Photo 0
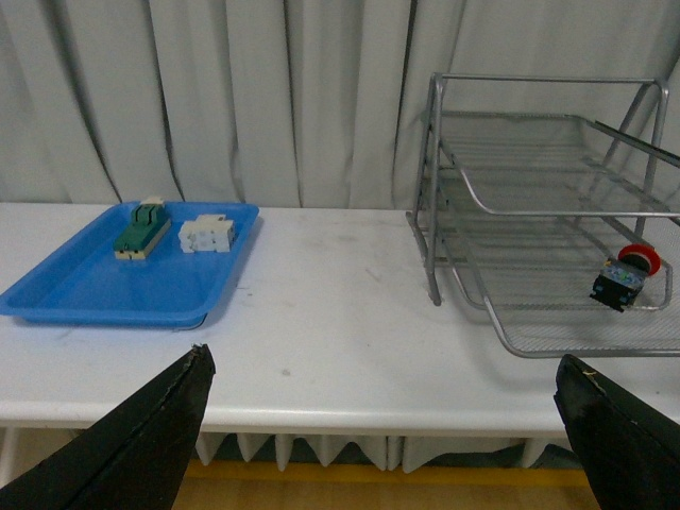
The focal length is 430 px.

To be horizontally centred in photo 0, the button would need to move left.
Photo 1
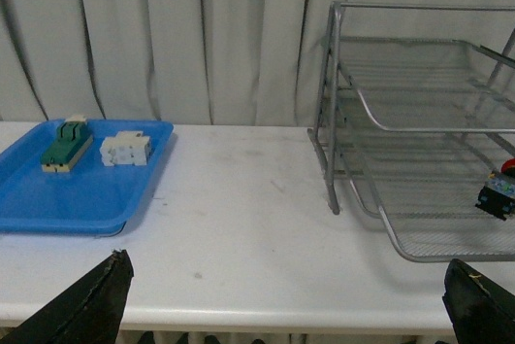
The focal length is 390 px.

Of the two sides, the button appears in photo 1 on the right.
